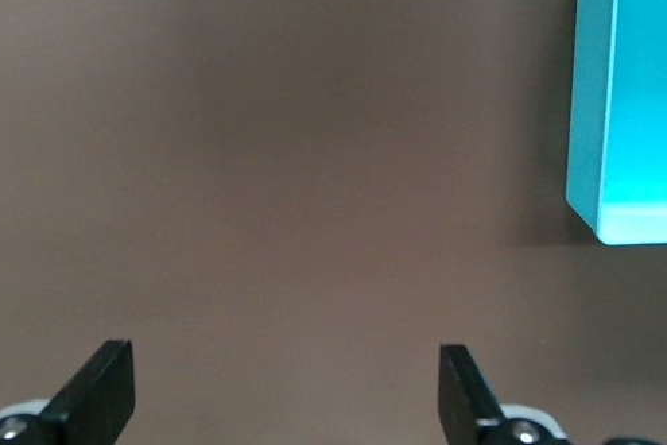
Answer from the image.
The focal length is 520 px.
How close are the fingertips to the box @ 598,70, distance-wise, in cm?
43.9 cm
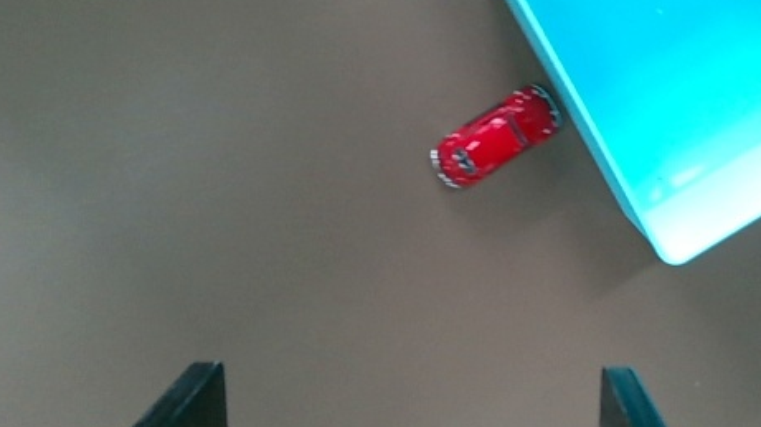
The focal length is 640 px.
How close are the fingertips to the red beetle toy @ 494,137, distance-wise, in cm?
37.4 cm
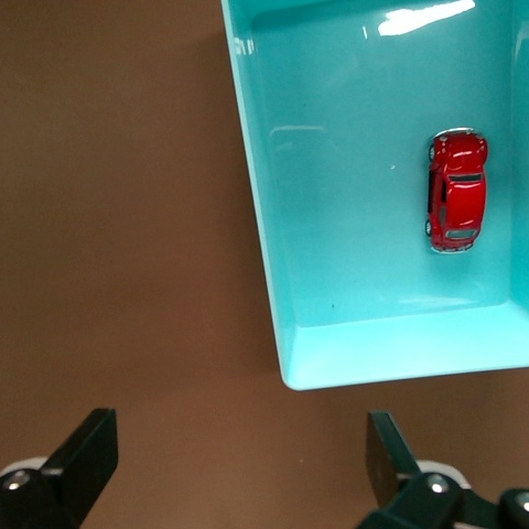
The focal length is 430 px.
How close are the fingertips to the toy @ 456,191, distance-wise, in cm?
29.4 cm
